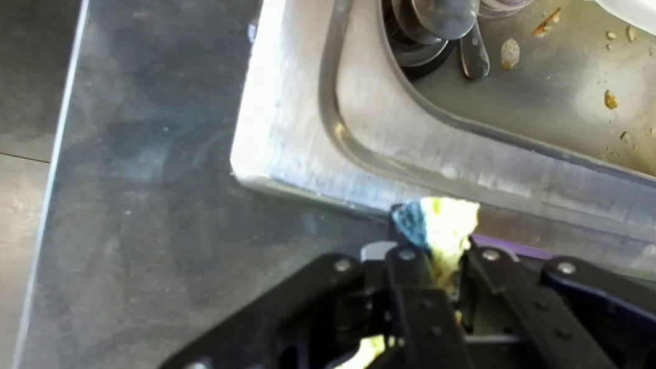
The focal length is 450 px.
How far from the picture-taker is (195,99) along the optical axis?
0.14 meters

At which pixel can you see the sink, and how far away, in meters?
[287,134], 0.150 meters

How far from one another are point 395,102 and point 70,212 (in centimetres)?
11.1

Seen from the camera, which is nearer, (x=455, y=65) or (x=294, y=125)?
(x=294, y=125)

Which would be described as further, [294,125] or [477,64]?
[477,64]

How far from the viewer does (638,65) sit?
35.9 centimetres

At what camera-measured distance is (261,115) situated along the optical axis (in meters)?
0.15

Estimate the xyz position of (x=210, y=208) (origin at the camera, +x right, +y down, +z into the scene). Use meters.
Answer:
(-0.039, 0.008, 0.154)

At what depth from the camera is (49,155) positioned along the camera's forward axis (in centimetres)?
91.3

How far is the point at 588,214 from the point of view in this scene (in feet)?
0.65

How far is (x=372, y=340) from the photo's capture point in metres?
0.13

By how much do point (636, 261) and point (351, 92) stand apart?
16.4 cm

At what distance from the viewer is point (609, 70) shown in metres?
0.35

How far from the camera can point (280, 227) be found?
0.531 ft

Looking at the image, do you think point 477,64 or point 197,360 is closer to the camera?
point 197,360

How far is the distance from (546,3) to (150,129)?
11.78 inches

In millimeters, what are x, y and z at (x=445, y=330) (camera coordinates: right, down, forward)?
(23, 29, 88)

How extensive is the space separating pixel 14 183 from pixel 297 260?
3.130ft
